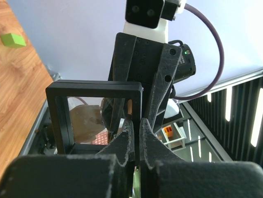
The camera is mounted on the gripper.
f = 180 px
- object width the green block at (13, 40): 33 millimeters
